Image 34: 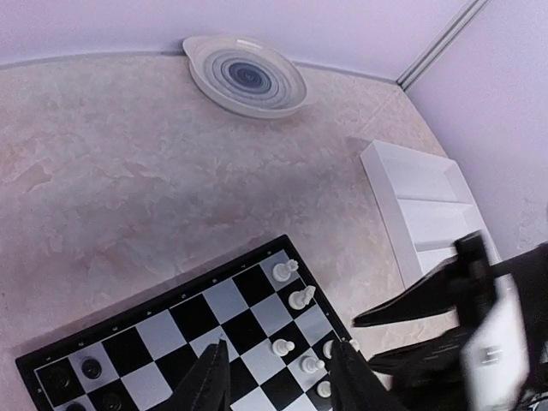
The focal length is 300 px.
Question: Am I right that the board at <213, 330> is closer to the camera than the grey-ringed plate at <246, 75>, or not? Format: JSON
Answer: {"result": true}

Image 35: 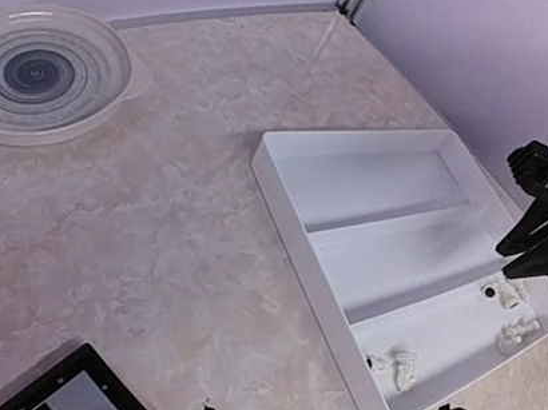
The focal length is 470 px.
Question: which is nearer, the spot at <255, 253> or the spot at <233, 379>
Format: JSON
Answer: {"result": "spot at <233, 379>"}

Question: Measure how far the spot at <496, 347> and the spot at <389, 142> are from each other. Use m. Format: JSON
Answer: {"result_m": 0.249}

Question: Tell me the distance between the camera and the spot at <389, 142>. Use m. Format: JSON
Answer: {"result_m": 0.511}

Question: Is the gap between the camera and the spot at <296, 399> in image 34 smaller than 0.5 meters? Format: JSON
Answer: {"result": true}

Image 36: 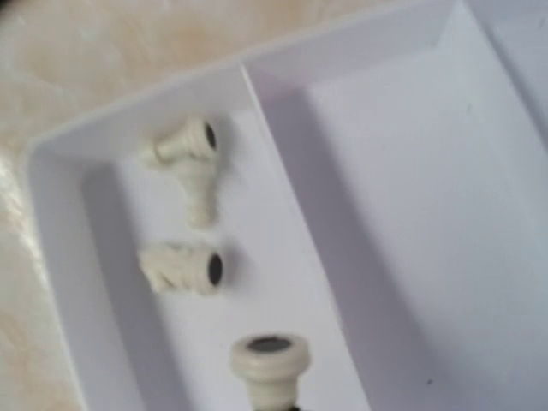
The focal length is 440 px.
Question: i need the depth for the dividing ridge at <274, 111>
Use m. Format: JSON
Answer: {"result_m": 0.166}

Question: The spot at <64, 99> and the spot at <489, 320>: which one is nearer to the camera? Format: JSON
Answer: {"result": "spot at <489, 320>"}

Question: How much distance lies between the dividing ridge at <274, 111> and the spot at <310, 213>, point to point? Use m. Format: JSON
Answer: {"result_m": 0.042}

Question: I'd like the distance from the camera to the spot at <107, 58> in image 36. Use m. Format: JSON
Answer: {"result_m": 0.181}

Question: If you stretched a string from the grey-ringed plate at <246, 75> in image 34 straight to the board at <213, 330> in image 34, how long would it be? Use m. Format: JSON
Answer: {"result_m": 0.358}

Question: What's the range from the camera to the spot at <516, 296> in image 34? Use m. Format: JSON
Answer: {"result_m": 0.114}

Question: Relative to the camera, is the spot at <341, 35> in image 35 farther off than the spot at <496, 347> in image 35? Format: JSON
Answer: {"result": true}

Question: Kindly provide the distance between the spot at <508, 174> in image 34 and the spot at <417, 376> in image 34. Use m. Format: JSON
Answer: {"result_m": 0.658}

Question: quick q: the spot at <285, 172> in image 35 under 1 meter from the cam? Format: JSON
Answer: {"result": true}

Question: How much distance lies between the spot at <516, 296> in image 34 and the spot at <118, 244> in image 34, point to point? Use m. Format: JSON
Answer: {"result_m": 0.298}

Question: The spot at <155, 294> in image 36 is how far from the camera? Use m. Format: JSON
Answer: {"result_m": 0.156}

